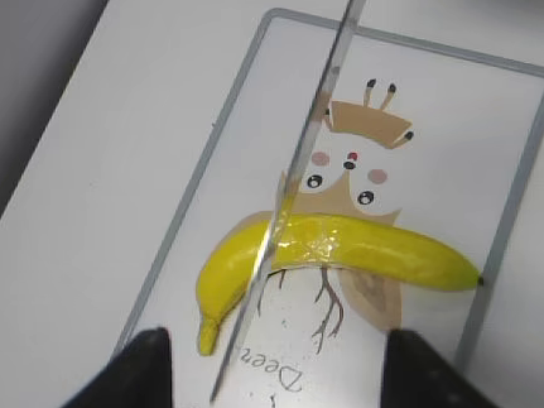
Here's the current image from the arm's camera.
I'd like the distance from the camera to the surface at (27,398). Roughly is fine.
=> I'd say 44 centimeters.
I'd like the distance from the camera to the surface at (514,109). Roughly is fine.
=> I'd say 41 centimeters.
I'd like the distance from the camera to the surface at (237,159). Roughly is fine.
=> I'd say 44 centimeters.
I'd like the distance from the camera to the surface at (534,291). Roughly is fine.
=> I'd say 38 centimeters.
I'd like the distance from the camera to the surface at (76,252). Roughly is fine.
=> I'd say 46 centimeters.
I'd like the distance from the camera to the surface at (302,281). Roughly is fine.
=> I'd say 41 centimeters.
